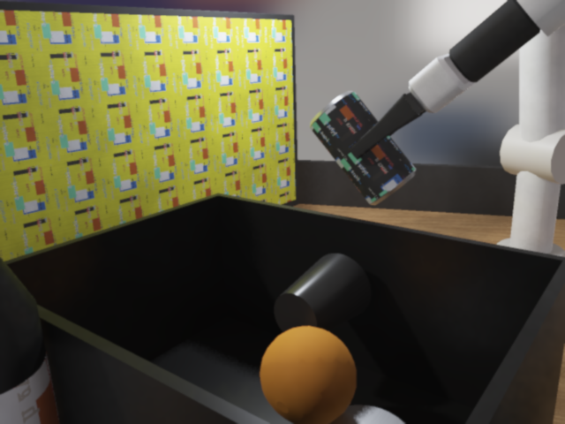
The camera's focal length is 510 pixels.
the cup at x=324, y=295 distance from viewpoint: 466 millimetres
the monitor at x=139, y=115 distance from viewpoint: 647 millimetres
the can at x=373, y=164 distance from viewpoint: 563 millimetres
the point at x=146, y=316 distance from viewpoint: 573 millimetres
